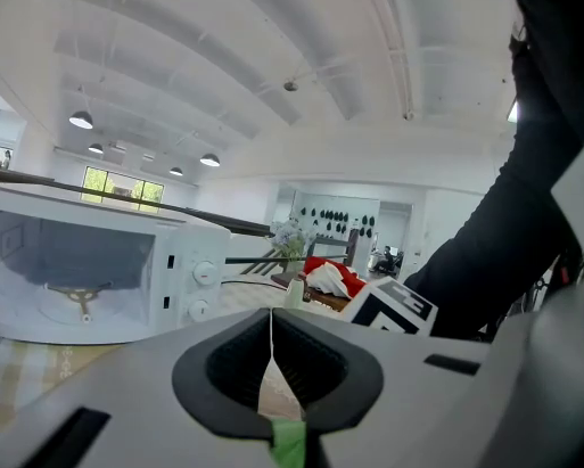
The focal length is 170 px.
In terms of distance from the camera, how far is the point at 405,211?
4300 mm

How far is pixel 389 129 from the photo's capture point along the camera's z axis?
280.1cm

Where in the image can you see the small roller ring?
(77,296)

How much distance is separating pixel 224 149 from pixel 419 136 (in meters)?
5.234

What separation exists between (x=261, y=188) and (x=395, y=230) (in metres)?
3.857

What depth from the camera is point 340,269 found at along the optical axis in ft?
3.193

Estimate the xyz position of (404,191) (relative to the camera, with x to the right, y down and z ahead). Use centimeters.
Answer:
(285.4, -102.6, 394.5)

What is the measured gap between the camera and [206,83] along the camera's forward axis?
98.12 inches

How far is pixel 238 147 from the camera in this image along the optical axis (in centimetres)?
480.7

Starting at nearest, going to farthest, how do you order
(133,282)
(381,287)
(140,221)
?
1. (381,287)
2. (140,221)
3. (133,282)

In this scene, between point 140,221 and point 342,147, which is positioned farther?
point 342,147

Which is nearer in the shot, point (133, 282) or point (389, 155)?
point (133, 282)

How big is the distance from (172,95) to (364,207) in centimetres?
558.4

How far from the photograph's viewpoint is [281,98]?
2993 millimetres

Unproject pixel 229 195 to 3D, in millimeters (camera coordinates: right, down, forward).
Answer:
(-1893, -1186, 4929)

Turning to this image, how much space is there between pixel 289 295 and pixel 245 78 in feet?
12.190

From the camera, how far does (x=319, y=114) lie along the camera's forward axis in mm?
3284

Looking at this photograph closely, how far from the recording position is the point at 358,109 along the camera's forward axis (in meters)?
2.916
